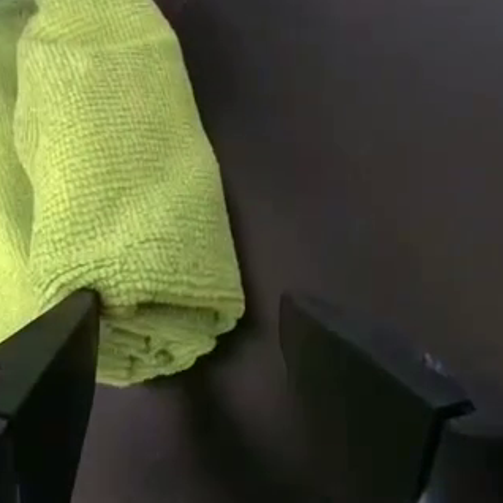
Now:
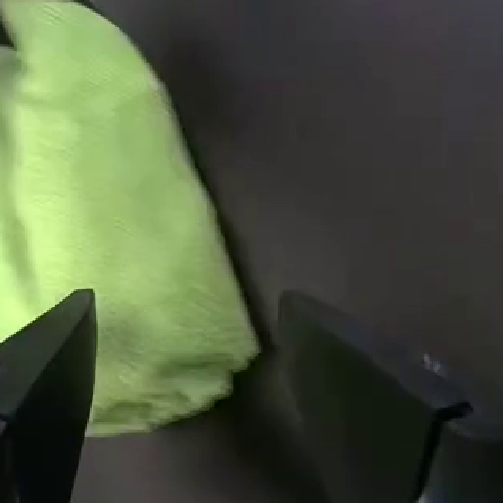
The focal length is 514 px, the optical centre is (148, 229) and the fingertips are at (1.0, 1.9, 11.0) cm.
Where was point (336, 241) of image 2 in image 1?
[329, 219]
